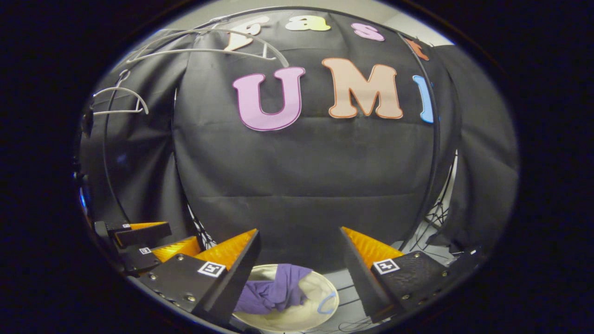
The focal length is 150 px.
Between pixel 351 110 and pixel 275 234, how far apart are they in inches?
27.23

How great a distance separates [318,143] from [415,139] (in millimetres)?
461

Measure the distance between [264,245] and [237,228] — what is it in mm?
174

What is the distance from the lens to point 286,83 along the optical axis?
48.0 cm

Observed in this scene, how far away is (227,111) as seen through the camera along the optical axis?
50.3cm

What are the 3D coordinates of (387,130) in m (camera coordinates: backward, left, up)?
(-0.507, -0.362, 0.184)

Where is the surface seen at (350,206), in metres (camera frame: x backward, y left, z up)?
(-0.596, -0.222, -0.177)

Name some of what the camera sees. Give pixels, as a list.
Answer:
- hamper [306, 313]

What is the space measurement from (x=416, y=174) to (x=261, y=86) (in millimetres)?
830

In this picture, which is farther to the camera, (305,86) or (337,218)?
(337,218)

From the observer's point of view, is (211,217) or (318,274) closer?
(318,274)

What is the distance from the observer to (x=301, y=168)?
56.4 cm

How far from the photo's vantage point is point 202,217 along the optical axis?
1.988 ft

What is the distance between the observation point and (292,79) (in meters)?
0.474

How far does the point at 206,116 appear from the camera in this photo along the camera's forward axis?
0.500 metres

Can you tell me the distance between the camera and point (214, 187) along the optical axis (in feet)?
1.860

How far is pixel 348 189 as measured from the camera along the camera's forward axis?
1.895 ft
